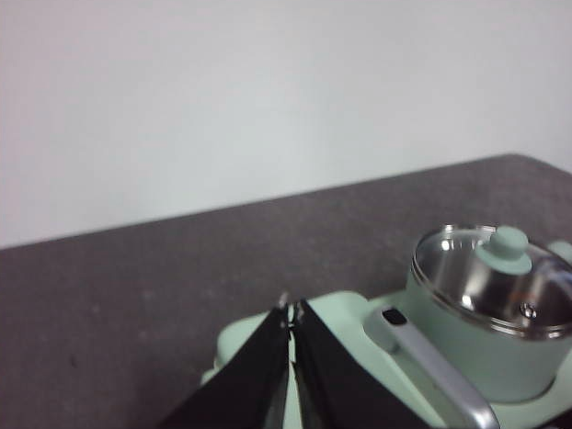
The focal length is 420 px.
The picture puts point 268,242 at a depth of 0.692 metres.
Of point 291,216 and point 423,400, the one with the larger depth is point 291,216.
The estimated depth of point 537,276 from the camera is 0.406 metres.
